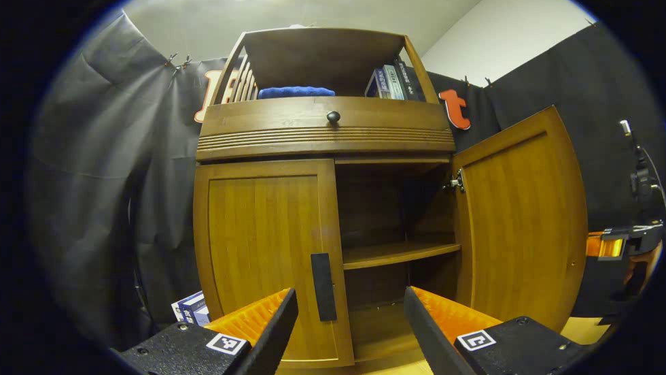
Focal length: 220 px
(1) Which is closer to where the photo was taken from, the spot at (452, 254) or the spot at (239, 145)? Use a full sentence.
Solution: In the depth comparison of the spot at (452, 254) and the spot at (239, 145), the closer one is the spot at (239, 145).
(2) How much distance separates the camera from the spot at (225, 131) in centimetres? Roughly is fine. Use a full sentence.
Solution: The range from the camera to the spot at (225, 131) is 37 cm.
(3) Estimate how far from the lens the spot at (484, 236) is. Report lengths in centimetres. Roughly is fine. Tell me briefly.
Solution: The camera depth at the spot at (484, 236) is 31 cm.
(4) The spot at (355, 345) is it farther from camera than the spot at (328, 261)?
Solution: yep
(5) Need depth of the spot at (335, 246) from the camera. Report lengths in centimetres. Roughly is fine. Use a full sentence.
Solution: The spot at (335, 246) has a depth from the camera of 35 cm.
